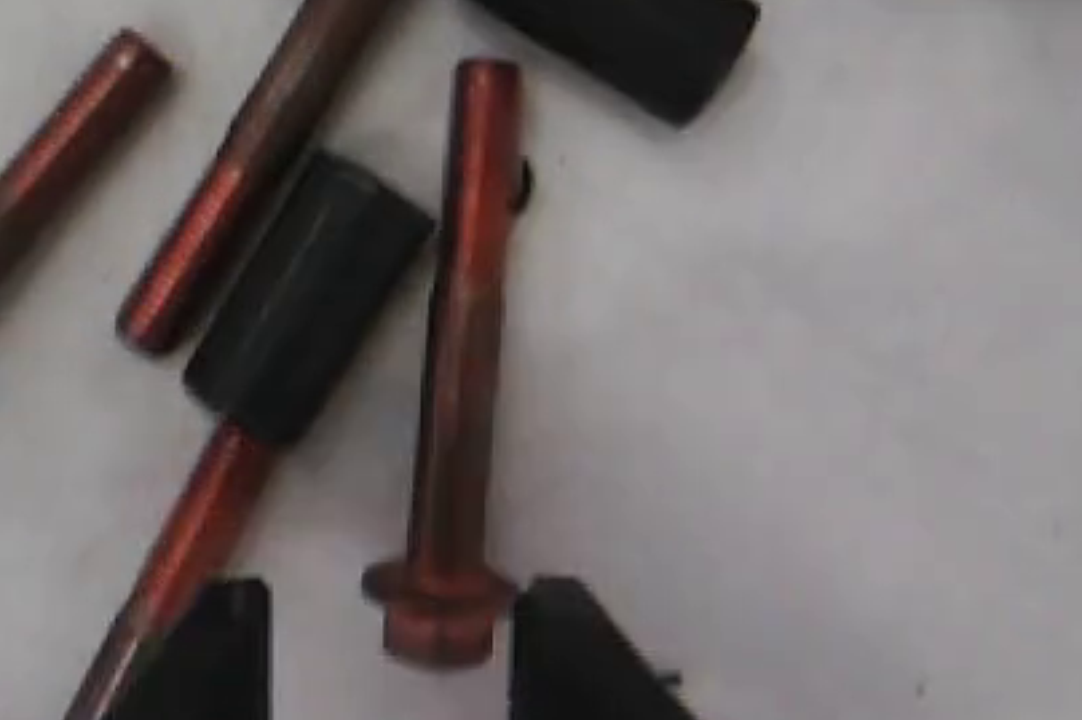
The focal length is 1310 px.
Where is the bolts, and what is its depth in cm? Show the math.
Position in the image: (461, 327)
Edges: (422, 664), (524, 100)
Apparent size = √((524 − 422)² + (664 − 100)²) = 573 px
True size ≈ 7.2 cm
Distance from the camera = focal length × true size / apparent size = 1310 × 7.2 / 573 = 16.5 cm
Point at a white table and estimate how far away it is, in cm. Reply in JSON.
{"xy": [914, 485], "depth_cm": 17.5}
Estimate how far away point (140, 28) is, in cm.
17.1
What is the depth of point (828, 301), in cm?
17.3
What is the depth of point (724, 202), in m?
0.172
